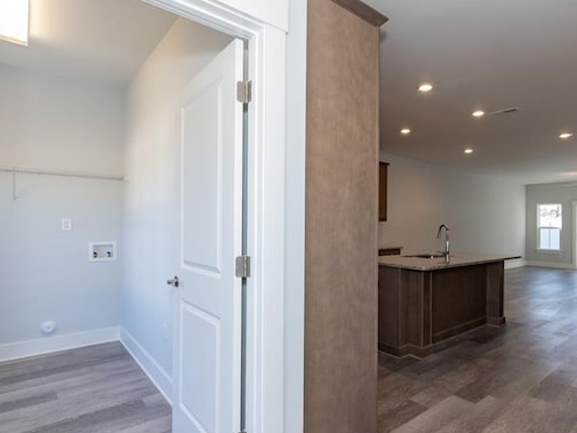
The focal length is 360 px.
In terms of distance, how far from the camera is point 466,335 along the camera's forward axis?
4092mm

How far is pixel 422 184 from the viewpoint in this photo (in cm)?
765

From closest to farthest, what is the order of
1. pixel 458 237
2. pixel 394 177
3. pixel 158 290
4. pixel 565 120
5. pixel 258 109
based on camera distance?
1. pixel 258 109
2. pixel 158 290
3. pixel 565 120
4. pixel 394 177
5. pixel 458 237

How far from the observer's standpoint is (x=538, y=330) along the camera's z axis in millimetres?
4136

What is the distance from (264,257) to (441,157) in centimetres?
641

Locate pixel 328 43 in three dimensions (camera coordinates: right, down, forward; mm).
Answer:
(205, -862, 1824)

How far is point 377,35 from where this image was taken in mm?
2084

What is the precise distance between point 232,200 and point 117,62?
2.52m

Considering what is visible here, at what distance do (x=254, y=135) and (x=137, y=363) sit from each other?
2.70m

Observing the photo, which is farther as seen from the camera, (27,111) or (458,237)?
(458,237)

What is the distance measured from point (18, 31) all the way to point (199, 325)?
8.40ft

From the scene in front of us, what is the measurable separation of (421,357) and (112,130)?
3971mm

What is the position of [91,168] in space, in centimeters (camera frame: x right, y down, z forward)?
(-203, -49, 392)

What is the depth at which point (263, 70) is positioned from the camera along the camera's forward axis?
5.19ft

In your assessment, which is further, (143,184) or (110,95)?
(110,95)

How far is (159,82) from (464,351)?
3.81m

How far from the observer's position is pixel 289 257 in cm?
164

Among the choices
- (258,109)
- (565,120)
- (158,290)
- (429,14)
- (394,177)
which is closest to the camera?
(258,109)

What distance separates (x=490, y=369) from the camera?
3090 mm

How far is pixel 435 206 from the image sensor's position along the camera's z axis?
7.96m

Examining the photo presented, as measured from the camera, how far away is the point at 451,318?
13.1 feet

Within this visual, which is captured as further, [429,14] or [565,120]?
[565,120]

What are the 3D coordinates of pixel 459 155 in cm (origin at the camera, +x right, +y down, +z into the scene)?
(330, -116, 676)
